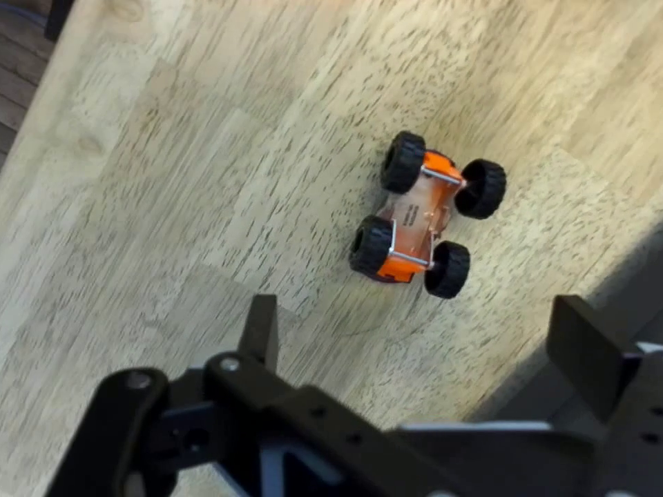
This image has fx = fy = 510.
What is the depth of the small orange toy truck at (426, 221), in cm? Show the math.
True size ~ 6.8 cm
Edge pixels: (403, 282), (451, 160)
Size in the image = sqrt((451 - 403)**2 + (282 - 160)**2) = 131 px
Distance from the camera = focal length * true size / size in the image = 510 * 6.8 / 131 = 26.5 cm
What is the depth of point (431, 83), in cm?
24.8
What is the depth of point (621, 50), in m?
0.248
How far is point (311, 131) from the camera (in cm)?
25.3
